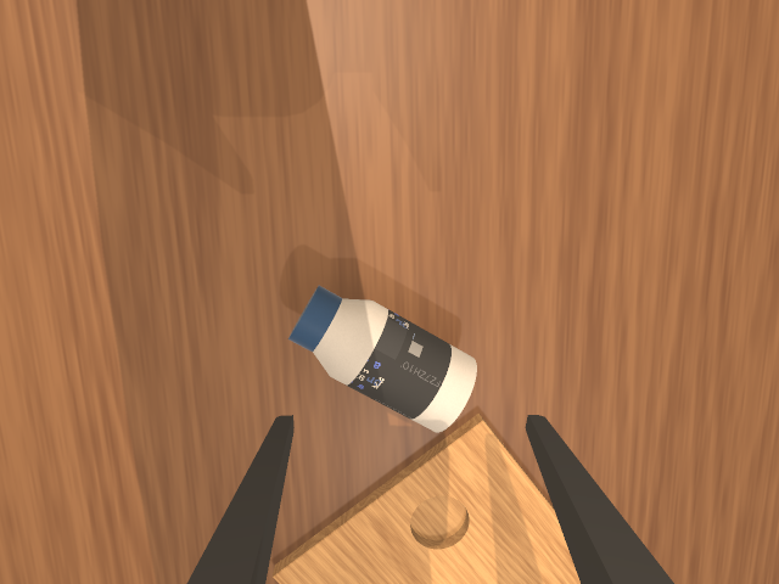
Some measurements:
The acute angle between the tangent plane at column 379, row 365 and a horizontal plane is 1°.
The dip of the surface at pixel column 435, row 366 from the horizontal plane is 33°.
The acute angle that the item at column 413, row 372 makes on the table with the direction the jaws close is 30°.
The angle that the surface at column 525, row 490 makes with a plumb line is 90°.
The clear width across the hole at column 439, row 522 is 0.034 metres.
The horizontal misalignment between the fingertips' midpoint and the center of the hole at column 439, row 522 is 0.114 metres.
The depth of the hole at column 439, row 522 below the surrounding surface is 0.008 metres.
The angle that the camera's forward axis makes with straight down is 11°.
